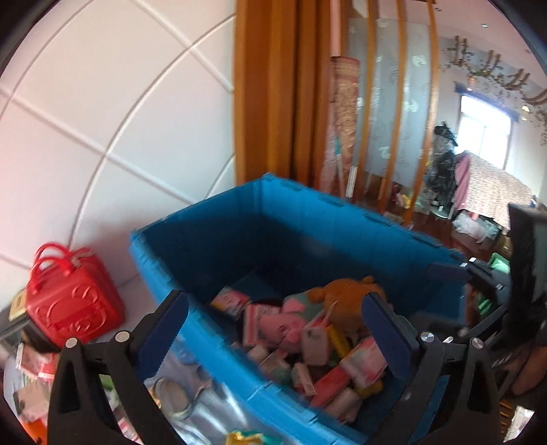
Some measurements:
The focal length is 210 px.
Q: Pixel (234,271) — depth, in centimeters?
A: 63.1 centimeters.
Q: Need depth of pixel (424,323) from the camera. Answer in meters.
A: 0.114 meters.
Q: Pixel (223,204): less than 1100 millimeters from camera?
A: Yes.
